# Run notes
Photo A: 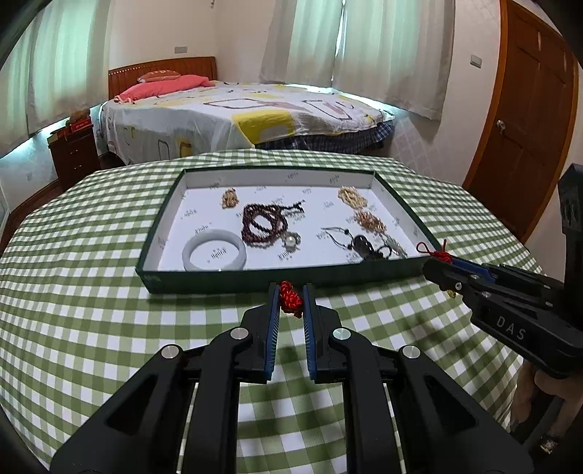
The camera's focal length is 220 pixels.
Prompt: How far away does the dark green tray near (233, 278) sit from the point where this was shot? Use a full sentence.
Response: In camera coordinates, the dark green tray near (233, 278) has a depth of 0.183 metres.

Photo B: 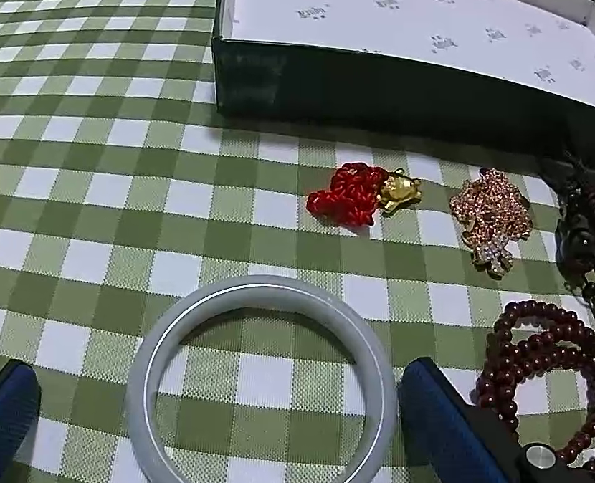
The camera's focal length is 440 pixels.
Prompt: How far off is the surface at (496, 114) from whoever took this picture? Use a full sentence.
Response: From the look of it, the surface at (496, 114) is 0.165 metres from the camera.

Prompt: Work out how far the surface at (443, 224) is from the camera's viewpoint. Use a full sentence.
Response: The image puts the surface at (443, 224) at a depth of 0.154 metres.

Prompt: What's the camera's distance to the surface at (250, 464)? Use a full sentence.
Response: The image puts the surface at (250, 464) at a depth of 0.102 metres.

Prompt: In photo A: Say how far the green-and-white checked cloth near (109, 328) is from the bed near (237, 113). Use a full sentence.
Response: Measured in 3D, the distance from the green-and-white checked cloth near (109, 328) to the bed near (237, 113) is 0.559 metres.

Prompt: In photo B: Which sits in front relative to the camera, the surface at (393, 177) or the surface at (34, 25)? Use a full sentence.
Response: Comparing how far the surface at (393, 177) and the surface at (34, 25) are from the camera, the nearer is the surface at (393, 177).

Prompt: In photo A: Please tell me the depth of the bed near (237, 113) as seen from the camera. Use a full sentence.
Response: The camera's distance to the bed near (237, 113) comes out to 0.523 metres.

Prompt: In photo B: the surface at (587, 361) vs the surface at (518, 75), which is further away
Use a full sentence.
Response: Given the surface at (587, 361) and the surface at (518, 75), the farther one from the lens is the surface at (518, 75).

